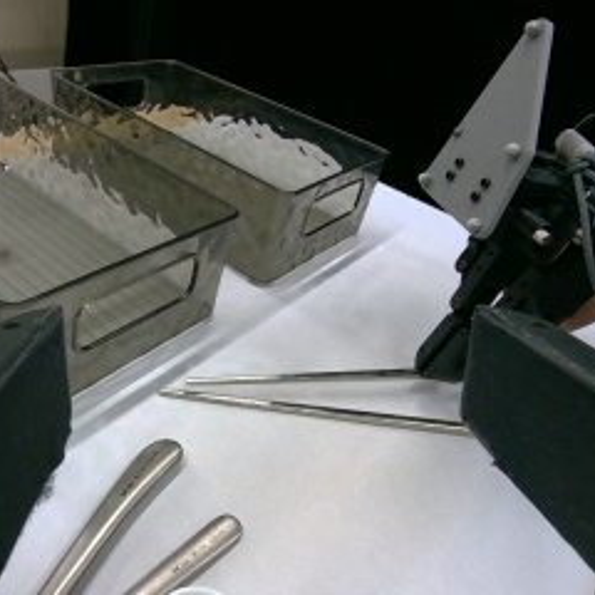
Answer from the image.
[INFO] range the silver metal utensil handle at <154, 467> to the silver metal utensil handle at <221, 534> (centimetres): 4.3
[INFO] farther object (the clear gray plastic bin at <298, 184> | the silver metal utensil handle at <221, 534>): clear gray plastic bin
